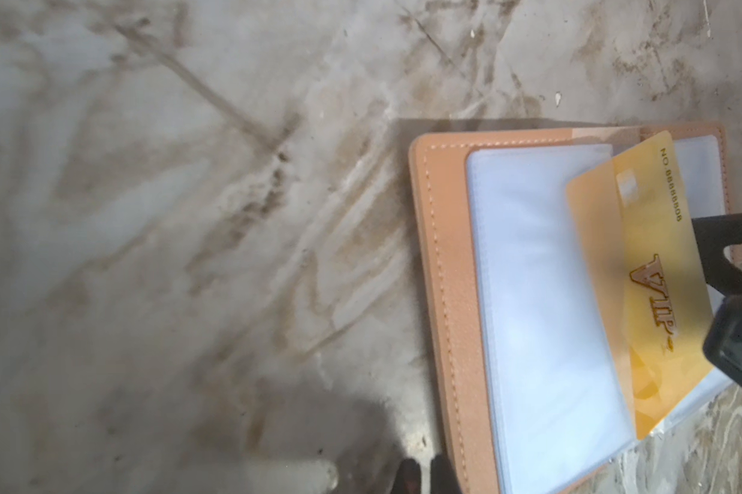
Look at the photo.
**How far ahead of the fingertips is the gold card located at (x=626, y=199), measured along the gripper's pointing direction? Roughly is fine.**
Looks like 6 cm.

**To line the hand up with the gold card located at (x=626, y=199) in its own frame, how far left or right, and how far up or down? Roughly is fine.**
The gripper should go 6 cm right and 4 cm up.

